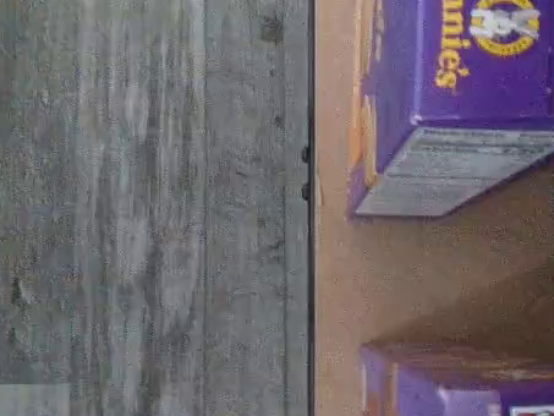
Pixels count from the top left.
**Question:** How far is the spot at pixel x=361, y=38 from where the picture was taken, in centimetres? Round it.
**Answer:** ~29 centimetres

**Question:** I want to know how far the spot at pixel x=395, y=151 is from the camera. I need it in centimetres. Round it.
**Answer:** ~21 centimetres

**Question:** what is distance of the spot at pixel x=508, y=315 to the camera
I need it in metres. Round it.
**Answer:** ~0.36 metres

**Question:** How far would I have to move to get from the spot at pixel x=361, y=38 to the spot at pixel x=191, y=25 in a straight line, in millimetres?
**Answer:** ~188 millimetres

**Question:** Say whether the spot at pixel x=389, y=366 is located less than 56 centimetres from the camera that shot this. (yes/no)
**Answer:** yes

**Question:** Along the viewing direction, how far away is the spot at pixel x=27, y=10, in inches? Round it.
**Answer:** ~18 inches

